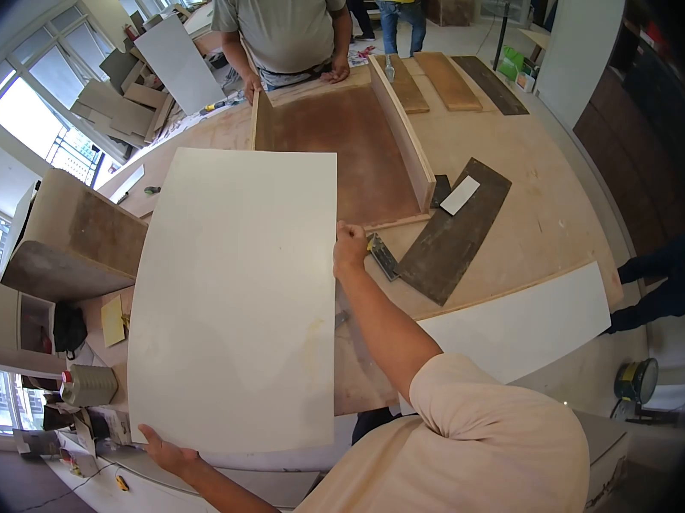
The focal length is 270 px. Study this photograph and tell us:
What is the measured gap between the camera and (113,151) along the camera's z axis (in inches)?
85.38

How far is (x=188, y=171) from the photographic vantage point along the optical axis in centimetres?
48.6

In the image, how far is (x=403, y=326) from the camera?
402mm

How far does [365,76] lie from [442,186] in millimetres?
613

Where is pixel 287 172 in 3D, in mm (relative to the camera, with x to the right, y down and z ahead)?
(-119, -185, 552)

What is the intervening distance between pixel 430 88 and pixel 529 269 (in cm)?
72.7

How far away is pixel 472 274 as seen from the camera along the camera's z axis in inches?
23.69

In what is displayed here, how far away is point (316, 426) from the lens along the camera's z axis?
427 mm

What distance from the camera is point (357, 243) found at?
50.9 centimetres

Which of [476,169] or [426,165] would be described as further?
[476,169]

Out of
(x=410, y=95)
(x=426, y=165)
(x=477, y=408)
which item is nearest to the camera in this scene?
(x=477, y=408)

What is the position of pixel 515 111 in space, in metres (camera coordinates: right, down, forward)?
(0.686, -0.566, 0.748)

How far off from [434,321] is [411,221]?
260 millimetres

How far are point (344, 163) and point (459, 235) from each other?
386 millimetres

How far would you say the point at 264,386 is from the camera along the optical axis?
0.413m

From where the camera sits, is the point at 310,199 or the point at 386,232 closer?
the point at 310,199

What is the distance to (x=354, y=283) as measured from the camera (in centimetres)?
46.6

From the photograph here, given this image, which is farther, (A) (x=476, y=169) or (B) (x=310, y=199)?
(A) (x=476, y=169)

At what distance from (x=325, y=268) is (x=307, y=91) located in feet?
2.613

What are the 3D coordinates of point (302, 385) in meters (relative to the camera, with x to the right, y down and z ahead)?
(-0.071, 0.239, 0.444)

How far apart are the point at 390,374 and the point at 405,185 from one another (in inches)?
20.18

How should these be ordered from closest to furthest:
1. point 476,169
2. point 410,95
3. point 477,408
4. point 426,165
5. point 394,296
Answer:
1. point 477,408
2. point 426,165
3. point 394,296
4. point 476,169
5. point 410,95

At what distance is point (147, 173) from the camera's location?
3.134 feet
